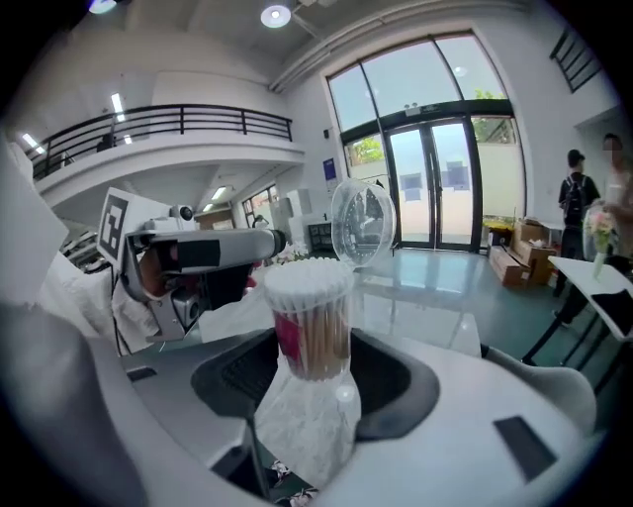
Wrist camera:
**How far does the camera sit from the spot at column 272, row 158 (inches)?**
110.6

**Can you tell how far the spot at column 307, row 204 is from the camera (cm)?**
364.4

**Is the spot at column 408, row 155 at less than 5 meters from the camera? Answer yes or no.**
yes

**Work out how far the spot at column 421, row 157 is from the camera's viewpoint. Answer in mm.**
2040

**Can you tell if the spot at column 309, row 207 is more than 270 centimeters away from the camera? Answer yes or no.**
yes

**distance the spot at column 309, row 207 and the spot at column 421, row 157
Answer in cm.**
268.1

